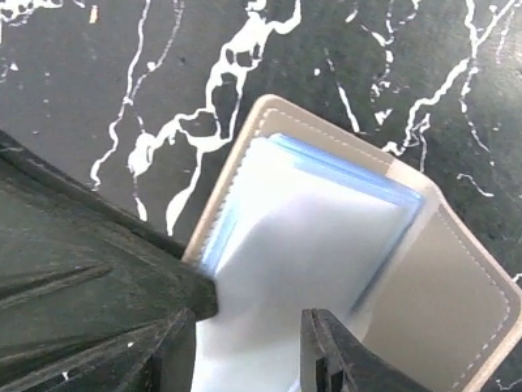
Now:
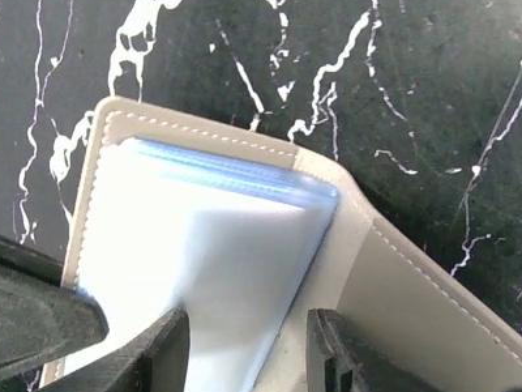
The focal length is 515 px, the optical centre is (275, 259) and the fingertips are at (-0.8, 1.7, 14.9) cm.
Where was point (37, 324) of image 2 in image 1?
[164, 294]
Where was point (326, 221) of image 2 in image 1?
[409, 220]
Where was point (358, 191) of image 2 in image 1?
[441, 199]
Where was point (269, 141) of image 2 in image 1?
[376, 151]
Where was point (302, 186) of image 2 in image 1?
[397, 189]
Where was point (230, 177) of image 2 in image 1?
[347, 175]
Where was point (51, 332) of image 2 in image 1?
[174, 303]
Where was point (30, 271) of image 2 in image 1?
[160, 245]
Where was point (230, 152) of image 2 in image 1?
[345, 156]
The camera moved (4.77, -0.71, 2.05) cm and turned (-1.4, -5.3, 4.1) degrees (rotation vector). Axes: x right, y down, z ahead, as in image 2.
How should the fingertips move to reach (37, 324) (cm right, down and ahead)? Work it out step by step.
Same point in image 1: (164, 294)
Lens distortion: small
With the camera's turn undone = (164, 294) rotated by (1.4, 5.3, -4.1) degrees = (215, 287)
Disparity in x = 215 − 37 = 178 px
Pixels from centre = 215 − 275 = -60 px
Depth = (focal length × move right − pixels from centre × move ahead) / disparity = (515 × 4.77 − (-60) × 2.05) / 178 = (2456.55 − (-123)) / 178 = 2579.55 / 178 = 14.5 cm
Right of the camera = (x − centre x) × depth / focal length = (37 − 275) × 14.5 / 515 = -6.7 cm
Down from the camera = (y − centre y) × depth / focal length = (324 − 259) × 14.5 / 515 = 1.8 cm
From the fingertips = (right, down, depth) − fingertips = (-6.7, 1.8, 14.5) − (-0.8, 1.7, 14.9) = (-5.9, 0.1, -0.4) cm
Is that point where the fingertips would close? no
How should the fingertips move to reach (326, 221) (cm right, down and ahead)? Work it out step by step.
Same point in image 1: (409, 220)
Lens distortion: small
With the camera's turn undone = (409, 220) rotated by (1.4, 5.3, -4.1) degrees = (458, 194)
Disparity in x = 458 − 326 = 132 px
Pixels from centre = 458 − 275 = 183 px
Depth = (focal length × move right − pixels from centre × move ahead) / disparity = (515 × 4.77 − 183 × 2.05) / 132 = (2456.55 − 375.15) / 132 = 2081.4 / 132 = 15.8 cm
Right of the camera = (x − centre x) × depth / focal length = (326 − 275) × 15.8 / 515 = 1.6 cm
Down from the camera = (y − centre y) × depth / focal length = (221 − 259) × 15.8 / 515 = -1.2 cm
From the fingertips = (right, down, depth) − fingertips = (1.6, -1.2, 15.8) − (-0.8, 1.7, 14.9) = (2.4, -2.9, 0.9) cm
Is that point where the fingertips would close? no
